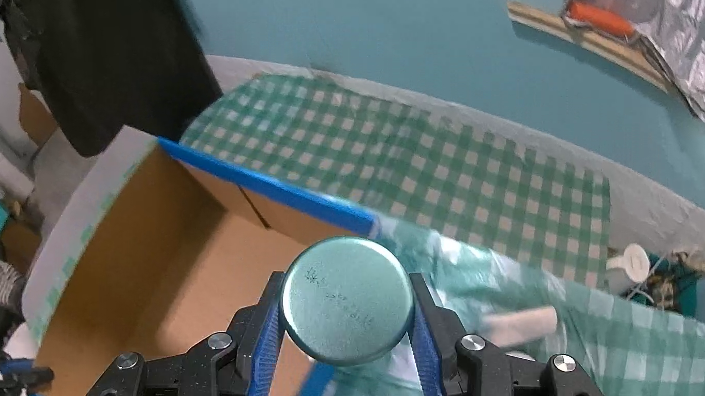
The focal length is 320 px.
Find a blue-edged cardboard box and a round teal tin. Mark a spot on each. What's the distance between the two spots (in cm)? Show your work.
Blue-edged cardboard box: at (266, 187), depth ≈ 22.7 cm
Round teal tin: at (345, 298), depth ≈ 10.4 cm
Gap in the image plane ≈ 7.2 cm
Depth gap = 22.7 - 10.4 = 12.3 cm
Distance = sqrt(gap in the image plane^2 + depth gap^2) = sqrt(7.2^2 + 12.3^2) = 14.3 cm
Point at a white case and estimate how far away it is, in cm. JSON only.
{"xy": [519, 321], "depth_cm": 21.7}
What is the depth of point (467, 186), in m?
0.705
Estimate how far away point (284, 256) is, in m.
0.308
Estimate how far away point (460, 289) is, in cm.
27.1
